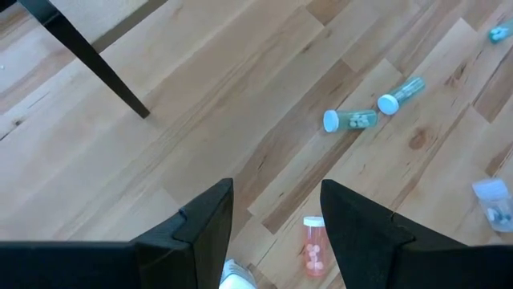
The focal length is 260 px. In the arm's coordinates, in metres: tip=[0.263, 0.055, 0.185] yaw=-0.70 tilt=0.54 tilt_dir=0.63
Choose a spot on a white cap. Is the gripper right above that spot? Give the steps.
White cap: at (313, 221)
Where the gripper would land: (243, 192)
Gap right in the picture ≈ 0.077 m
Gap up in the picture ≈ -0.032 m
Picture right, in the arm's axes = (cos(yaw), sin(yaw)) = (cos(-0.70), sin(-0.70)) = (0.765, -0.644)
Picture up, in the arm's axes = (-sin(yaw), cos(yaw)) = (0.644, 0.765)
Move = gap right * picture right + gap up * picture up = 0.077 * (0.765, -0.644) + (-0.032) * (0.644, 0.765) = (0.038, -0.074) m
New position = tip + move = (0.263, 0.055) + (0.038, -0.074) = (0.301, -0.019) m
Length of the move = sqrt(0.038^2 + (-0.074)^2) = 0.083 m
Lined up (within 0.02 m)? 0.083 >= 0.02, so no
